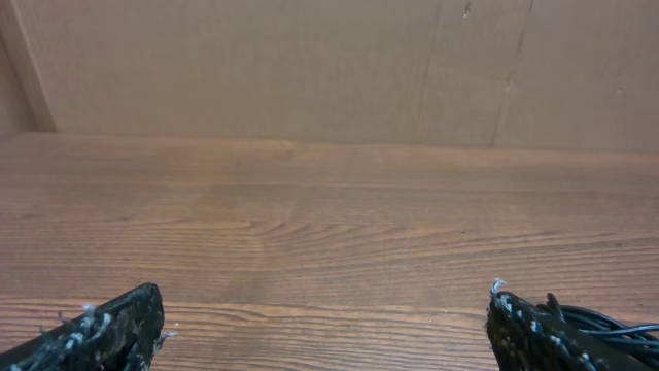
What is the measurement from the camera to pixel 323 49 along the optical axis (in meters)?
0.548

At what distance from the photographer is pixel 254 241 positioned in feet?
1.220

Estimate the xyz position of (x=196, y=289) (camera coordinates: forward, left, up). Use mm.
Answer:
(311, 126, -96)

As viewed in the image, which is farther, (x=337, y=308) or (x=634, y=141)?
(x=634, y=141)

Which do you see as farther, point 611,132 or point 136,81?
point 611,132

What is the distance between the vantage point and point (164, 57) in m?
0.555

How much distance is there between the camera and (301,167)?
0.529m

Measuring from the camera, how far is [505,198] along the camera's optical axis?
1.532 ft

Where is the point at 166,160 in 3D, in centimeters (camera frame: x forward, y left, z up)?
(53.7, 26.5, 4.2)

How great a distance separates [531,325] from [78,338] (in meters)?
0.096

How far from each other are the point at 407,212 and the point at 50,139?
2.081 feet

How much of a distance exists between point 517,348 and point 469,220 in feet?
1.184

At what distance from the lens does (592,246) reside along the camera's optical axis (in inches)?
15.01

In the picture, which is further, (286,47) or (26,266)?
(286,47)

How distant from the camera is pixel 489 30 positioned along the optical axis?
0.533m

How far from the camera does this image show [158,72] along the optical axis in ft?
1.862

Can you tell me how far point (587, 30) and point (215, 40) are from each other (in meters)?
0.600
